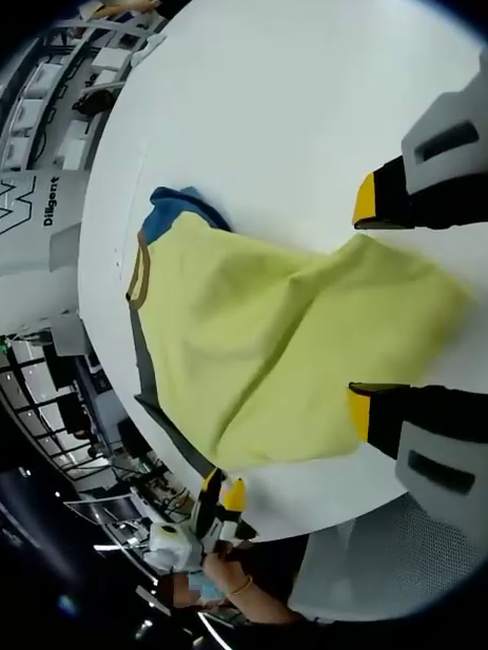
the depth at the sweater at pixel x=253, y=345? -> ~18.7 cm.
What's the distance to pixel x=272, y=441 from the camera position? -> ~22.0 cm.
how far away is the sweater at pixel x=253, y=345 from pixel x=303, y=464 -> ~15.1 cm.
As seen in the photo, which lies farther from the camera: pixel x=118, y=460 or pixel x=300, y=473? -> Pixel x=118, y=460.
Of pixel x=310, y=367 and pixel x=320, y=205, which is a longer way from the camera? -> Pixel x=310, y=367.
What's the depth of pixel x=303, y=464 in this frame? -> ~20.4 cm.
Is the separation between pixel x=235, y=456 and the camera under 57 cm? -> Yes.
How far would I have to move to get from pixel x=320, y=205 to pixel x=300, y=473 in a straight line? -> ~27.1 cm.
